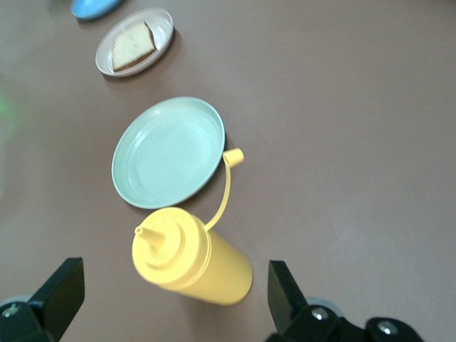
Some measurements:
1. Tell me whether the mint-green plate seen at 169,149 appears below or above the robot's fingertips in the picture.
above
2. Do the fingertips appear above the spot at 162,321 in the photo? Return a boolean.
true
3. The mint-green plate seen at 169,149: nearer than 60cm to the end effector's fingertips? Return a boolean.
true
